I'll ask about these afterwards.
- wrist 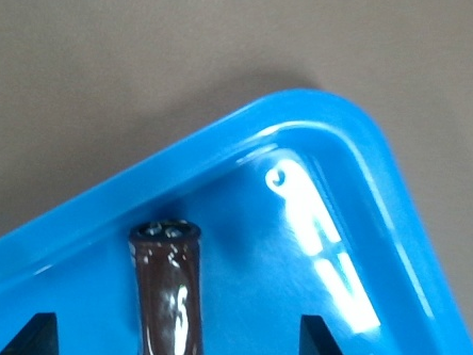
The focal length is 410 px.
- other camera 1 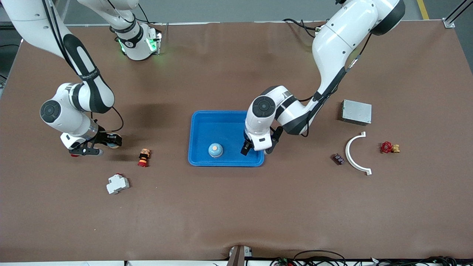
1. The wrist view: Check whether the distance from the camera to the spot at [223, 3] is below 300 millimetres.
yes
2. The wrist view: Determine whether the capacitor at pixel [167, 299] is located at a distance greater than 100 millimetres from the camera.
yes
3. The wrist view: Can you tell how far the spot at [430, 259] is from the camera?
162 millimetres
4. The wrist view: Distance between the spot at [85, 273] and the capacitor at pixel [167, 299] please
45 millimetres
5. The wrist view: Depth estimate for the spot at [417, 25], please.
178 millimetres
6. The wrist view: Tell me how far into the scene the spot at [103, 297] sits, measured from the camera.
183 millimetres
